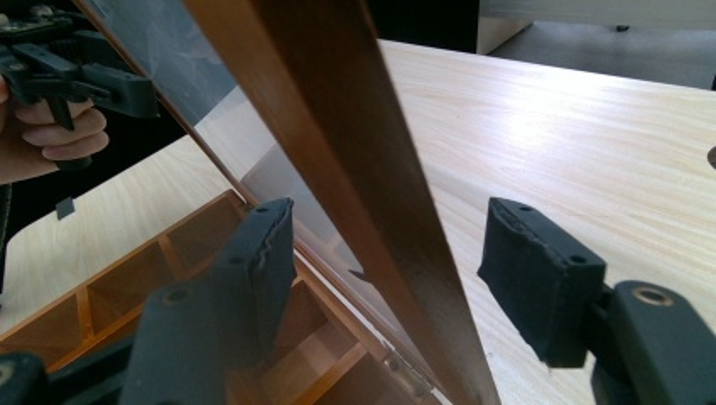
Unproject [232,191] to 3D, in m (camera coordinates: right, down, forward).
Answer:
(-0.104, -0.009, 0.306)

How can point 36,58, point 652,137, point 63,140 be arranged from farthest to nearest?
point 652,137 → point 63,140 → point 36,58

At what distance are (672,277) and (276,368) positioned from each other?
251 mm

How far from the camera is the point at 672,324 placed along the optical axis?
0.054m

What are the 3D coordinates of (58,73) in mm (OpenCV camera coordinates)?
(-163, -70, 199)

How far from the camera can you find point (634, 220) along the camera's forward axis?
251mm

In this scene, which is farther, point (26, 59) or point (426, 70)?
point (426, 70)

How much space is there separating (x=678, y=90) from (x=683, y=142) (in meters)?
0.081

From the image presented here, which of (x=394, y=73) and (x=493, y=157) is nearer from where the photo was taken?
(x=493, y=157)

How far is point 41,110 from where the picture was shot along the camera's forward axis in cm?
24.8

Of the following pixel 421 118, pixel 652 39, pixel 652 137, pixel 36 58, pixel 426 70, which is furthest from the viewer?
pixel 652 39

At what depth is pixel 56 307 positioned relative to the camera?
10.09 inches

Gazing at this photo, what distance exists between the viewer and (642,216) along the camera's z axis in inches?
9.90

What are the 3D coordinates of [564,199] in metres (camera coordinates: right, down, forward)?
(0.158, -0.002, 0.279)

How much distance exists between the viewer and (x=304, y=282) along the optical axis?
0.723 feet

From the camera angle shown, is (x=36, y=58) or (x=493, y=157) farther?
(x=493, y=157)

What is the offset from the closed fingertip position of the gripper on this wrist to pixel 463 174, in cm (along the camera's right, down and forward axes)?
(8.6, -3.1, 21.7)

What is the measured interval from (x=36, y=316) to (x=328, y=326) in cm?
20.4

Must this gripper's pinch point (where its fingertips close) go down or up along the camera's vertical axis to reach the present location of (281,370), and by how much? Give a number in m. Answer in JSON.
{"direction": "down", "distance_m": 0.103}

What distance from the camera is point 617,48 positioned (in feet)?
5.279

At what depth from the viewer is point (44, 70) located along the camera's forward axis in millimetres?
203

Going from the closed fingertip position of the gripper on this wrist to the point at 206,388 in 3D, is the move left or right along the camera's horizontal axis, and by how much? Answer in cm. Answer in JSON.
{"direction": "left", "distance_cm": 2.8}

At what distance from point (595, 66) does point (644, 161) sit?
157.5cm

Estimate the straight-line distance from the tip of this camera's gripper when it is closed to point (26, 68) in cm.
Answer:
21.7

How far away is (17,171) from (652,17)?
1525 mm

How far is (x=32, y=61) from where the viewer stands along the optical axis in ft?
0.670

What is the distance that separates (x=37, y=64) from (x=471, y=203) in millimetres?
300
